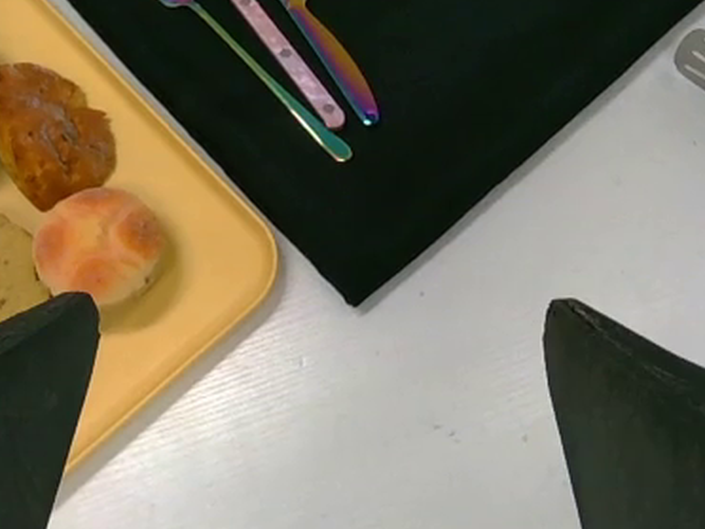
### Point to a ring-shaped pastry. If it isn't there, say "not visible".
not visible

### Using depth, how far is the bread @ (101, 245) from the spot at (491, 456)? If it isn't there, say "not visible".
21.5 cm.

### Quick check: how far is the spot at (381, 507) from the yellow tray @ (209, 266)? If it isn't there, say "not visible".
15.1 cm.

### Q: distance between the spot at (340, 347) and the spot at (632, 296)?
15.4 cm.

